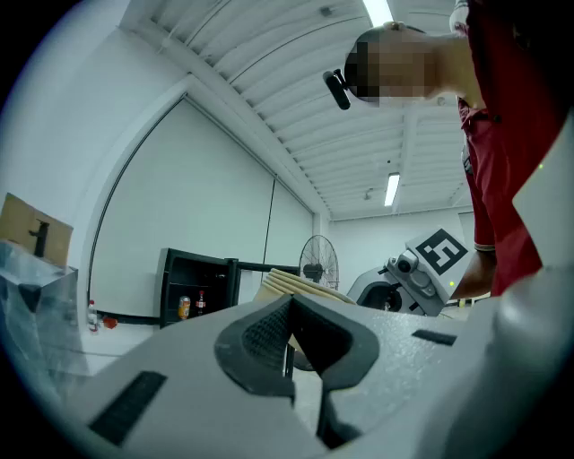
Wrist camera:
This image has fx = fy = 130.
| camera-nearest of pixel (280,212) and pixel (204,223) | pixel (204,223) |
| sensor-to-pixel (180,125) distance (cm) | 100 |
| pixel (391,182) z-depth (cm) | 208 |
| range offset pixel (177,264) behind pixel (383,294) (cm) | 45 |
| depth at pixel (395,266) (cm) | 16 |
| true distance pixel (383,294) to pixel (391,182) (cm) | 278 |
